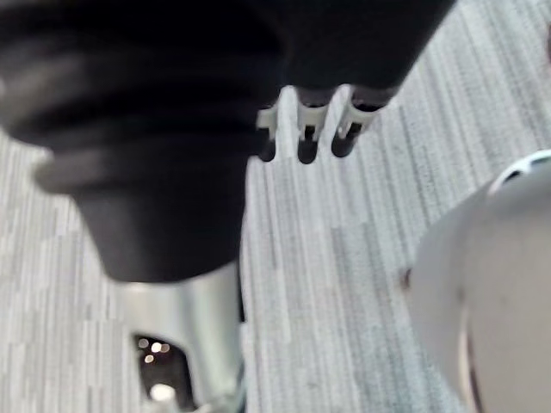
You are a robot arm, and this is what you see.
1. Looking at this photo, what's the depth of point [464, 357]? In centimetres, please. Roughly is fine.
Point [464, 357] appears at a camera distance of 17 centimetres.
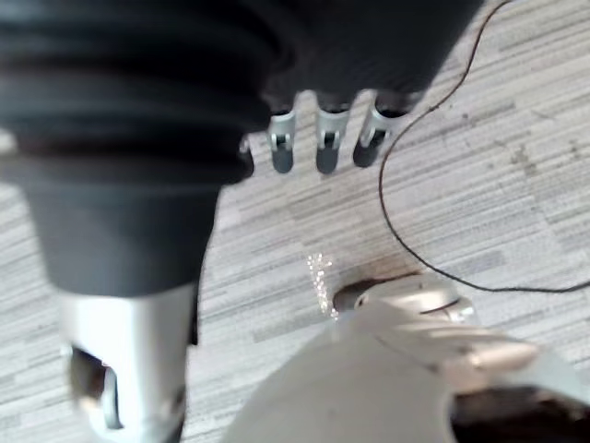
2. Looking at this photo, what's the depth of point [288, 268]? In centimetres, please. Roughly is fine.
Point [288, 268] appears at a camera distance of 53 centimetres.
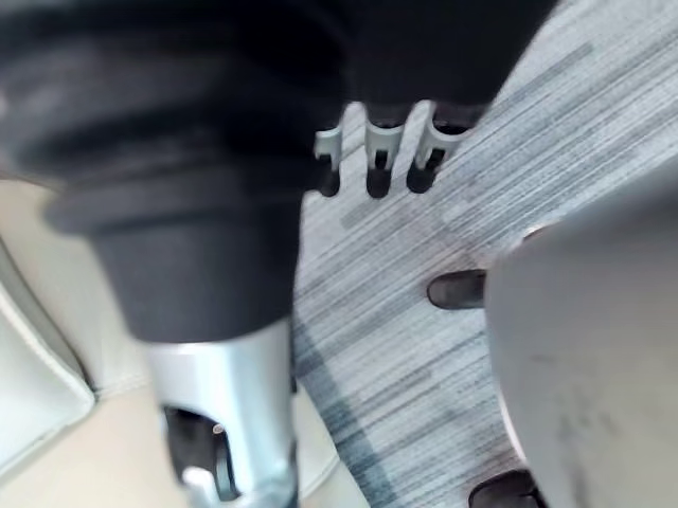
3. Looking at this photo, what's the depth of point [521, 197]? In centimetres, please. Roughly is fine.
Point [521, 197] appears at a camera distance of 51 centimetres.
